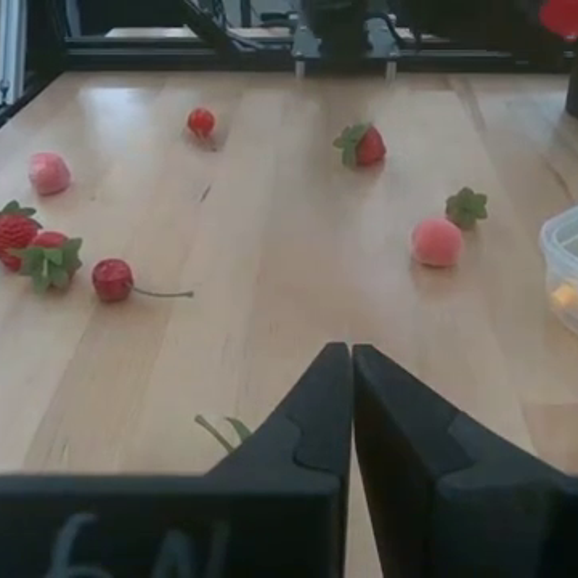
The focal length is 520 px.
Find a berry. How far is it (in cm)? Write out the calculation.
Location: (362, 143)
Opposite edges: (351, 125), (369, 165)
Size in pixels = √((369 − 351)² + (165 − 125)²) = 44 px
Actual size ≈ 3.8 cm
Distance = focal length × actual size / size in pixels = 520 × 3.8 / 44 = 44.9 cm
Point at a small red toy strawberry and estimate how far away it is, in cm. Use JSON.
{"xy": [8, 230], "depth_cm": 33.4}
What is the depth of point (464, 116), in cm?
52.7
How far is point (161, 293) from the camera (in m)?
0.32
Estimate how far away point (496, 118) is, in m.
0.53
